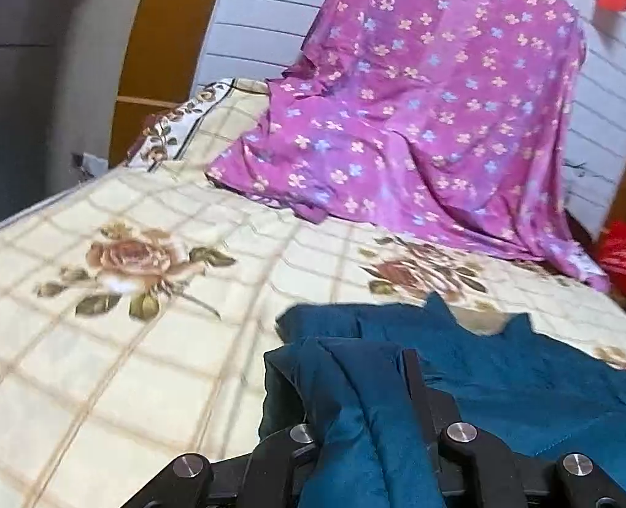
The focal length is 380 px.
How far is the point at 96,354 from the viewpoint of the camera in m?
0.348

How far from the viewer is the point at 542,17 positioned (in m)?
0.921

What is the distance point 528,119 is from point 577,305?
654 millimetres

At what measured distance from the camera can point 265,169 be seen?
91.5 centimetres

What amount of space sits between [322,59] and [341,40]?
3.30 inches

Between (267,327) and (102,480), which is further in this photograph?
(267,327)

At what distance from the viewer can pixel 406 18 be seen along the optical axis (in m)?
1.011

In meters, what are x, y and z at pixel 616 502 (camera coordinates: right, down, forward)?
(0.051, 0.044, 0.039)

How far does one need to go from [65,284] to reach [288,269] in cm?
35.0

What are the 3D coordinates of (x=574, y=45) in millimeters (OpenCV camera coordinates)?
(858, -753, 929)

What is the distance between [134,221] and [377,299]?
45.3 centimetres

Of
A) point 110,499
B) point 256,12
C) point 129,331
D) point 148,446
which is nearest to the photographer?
point 110,499

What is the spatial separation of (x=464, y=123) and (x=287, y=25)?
0.704 m

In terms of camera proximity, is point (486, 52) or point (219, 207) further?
point (486, 52)

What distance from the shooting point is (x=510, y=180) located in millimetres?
1129

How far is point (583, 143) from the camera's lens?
117.8 cm

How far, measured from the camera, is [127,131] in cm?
135.6

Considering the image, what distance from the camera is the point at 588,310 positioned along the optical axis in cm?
75.9

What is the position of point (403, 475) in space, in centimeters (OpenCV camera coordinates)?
(1.6, 4.3, 6.2)

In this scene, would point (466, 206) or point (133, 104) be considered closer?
point (466, 206)

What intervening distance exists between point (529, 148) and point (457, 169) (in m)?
0.268

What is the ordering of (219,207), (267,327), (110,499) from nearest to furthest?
(110,499)
(267,327)
(219,207)

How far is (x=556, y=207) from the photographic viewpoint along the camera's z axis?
107.0 cm
